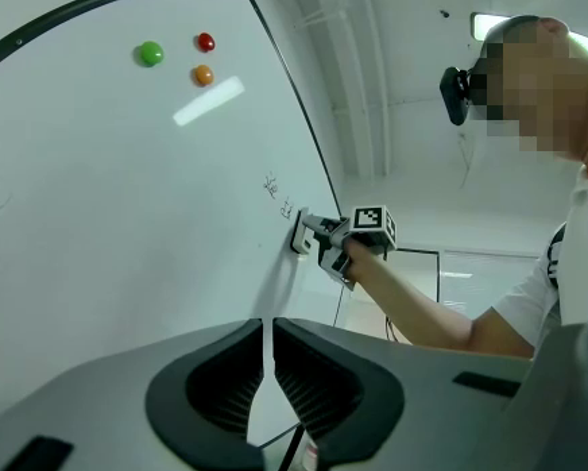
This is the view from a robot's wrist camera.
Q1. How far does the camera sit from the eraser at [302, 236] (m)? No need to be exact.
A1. approx. 0.49 meters

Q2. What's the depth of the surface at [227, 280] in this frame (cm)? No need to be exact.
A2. approx. 30 centimeters

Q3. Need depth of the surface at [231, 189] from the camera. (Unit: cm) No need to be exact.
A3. approx. 29 centimeters

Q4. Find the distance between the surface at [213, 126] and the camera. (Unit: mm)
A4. approx. 249 millimeters

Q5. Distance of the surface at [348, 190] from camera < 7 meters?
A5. yes

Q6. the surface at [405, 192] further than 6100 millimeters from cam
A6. no

